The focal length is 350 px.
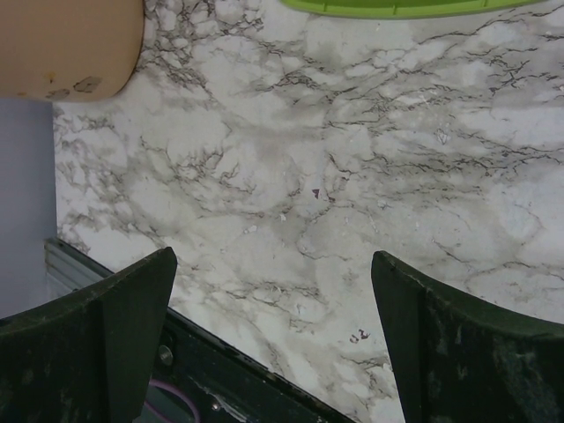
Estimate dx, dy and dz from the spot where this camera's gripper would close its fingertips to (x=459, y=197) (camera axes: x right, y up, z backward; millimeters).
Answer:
(135, 31, -104)

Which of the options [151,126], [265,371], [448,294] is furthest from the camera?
[151,126]

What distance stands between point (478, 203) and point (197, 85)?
303 millimetres

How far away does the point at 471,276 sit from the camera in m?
0.256

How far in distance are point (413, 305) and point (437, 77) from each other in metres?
0.209

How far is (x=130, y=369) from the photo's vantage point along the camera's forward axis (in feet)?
0.356

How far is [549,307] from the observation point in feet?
0.762

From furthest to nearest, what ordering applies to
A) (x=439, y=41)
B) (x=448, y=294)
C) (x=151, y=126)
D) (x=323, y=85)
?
(x=151, y=126), (x=323, y=85), (x=439, y=41), (x=448, y=294)

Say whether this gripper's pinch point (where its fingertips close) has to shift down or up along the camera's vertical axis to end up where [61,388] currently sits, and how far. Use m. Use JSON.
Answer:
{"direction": "down", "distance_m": 0.019}

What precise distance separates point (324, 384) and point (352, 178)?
8.25 inches

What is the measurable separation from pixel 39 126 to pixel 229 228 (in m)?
0.458

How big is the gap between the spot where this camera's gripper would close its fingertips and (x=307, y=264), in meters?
0.193

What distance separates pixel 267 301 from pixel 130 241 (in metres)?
0.251

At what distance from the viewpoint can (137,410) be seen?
113mm

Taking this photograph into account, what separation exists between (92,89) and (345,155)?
0.326 m

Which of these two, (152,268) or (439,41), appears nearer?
(152,268)

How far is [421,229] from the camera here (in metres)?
0.272

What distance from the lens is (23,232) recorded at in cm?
62.6

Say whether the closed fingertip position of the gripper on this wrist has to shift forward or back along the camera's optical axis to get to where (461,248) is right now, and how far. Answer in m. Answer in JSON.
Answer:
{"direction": "forward", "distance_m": 0.109}

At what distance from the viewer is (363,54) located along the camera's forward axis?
10.87 inches

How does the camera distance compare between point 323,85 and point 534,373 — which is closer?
point 534,373

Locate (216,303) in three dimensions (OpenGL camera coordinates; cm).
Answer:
(-8.3, -10.9, -42.0)

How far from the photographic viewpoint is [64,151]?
0.574 metres

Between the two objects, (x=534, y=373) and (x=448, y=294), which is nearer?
(x=534, y=373)

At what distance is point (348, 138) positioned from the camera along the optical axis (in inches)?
11.58

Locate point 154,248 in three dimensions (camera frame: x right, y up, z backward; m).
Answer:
(-0.178, -0.047, -0.473)

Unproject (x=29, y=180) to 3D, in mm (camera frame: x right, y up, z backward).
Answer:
(-456, 60, -609)
